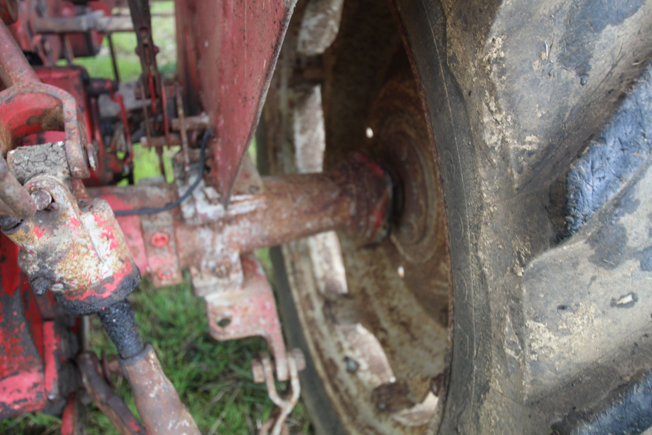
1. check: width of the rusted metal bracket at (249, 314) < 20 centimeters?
yes
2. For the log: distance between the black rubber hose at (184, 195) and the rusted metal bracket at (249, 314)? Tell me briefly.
Roughly 24.6 centimeters in a straight line.
